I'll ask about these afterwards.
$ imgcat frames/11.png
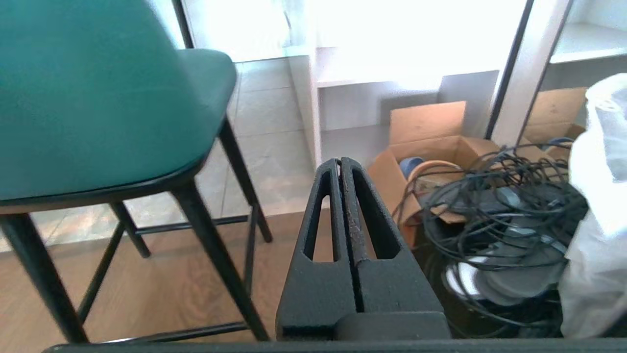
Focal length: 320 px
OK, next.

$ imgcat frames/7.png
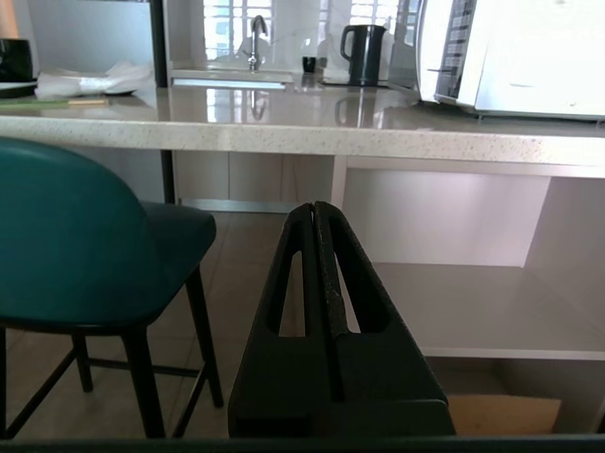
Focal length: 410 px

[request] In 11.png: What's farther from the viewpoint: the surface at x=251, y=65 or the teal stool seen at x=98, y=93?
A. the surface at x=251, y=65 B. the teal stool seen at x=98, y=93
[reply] A
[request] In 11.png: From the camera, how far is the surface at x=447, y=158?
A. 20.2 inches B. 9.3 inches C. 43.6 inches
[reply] C
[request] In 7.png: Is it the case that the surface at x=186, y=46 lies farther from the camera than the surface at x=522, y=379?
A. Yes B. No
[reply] A
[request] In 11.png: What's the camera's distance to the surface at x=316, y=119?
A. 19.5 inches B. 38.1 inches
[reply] B
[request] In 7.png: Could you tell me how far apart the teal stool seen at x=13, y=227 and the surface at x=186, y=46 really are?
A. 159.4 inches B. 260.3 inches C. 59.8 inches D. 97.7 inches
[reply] D
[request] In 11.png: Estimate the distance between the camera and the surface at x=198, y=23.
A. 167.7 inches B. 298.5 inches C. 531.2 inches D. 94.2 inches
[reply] D
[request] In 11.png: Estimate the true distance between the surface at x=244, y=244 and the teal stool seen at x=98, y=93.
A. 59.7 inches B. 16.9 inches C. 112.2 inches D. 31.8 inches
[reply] D
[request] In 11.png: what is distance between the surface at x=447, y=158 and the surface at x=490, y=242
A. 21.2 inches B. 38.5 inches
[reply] A
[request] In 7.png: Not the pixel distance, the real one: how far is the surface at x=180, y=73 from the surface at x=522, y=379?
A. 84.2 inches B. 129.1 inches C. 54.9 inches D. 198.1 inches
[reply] A
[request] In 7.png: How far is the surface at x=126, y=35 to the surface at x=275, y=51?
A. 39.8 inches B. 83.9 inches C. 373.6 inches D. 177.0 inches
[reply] A
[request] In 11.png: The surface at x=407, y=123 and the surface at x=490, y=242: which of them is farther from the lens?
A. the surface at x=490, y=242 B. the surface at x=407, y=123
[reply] B
